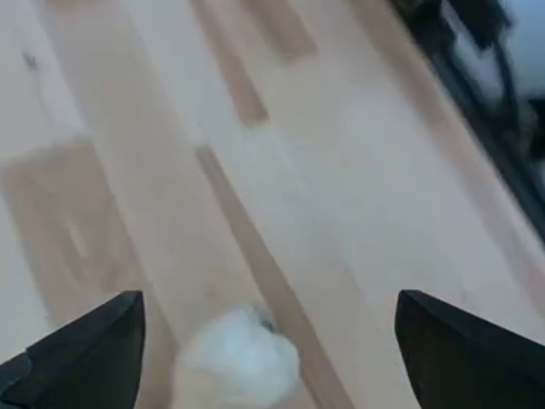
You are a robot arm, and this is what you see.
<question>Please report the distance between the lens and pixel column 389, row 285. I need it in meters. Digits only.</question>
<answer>0.227</answer>
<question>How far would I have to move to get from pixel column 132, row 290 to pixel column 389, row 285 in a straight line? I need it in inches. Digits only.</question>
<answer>4.6</answer>
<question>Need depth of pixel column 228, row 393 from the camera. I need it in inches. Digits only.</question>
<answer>6.6</answer>
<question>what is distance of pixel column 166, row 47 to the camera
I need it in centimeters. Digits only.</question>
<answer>24.9</answer>
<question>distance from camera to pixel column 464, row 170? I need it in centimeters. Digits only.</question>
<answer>25.7</answer>
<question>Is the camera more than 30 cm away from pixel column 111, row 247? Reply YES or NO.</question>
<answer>NO</answer>
